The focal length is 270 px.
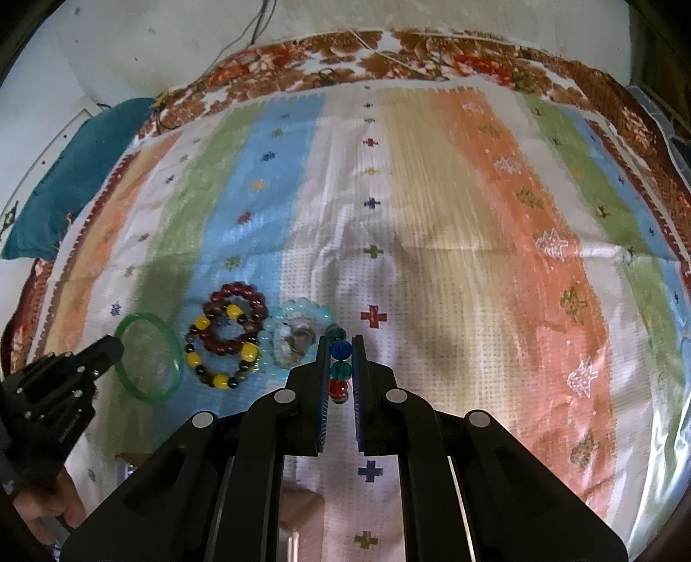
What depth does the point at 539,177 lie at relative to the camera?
256 mm

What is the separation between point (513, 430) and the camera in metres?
0.142

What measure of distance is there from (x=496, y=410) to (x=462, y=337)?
6.2 centimetres

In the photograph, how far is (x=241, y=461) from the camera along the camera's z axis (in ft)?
0.150

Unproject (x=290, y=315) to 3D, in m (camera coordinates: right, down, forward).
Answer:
(-0.044, 0.027, 0.212)

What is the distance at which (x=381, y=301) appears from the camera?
204mm

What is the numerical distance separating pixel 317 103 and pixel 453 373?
0.457 m

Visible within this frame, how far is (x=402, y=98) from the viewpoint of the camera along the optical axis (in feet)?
1.213

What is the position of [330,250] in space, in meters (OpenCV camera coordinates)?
(-0.013, -0.028, 0.233)

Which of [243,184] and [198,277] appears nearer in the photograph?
[198,277]

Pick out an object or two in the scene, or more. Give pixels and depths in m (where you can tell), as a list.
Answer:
- red bracelet (235, 288)
- multicoloured bead bracelet (340, 369)
- bangle (177, 354)
- striped cloth (475, 215): 0.229 m

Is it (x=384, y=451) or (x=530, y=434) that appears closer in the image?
(x=384, y=451)

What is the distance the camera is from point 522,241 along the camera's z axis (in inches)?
8.28

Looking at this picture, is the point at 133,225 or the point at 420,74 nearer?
the point at 133,225

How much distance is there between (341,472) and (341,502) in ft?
0.078

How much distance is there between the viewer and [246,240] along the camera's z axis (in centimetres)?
26.1

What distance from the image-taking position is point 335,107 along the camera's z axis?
0.372 metres

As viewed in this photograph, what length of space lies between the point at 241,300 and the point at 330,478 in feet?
0.549
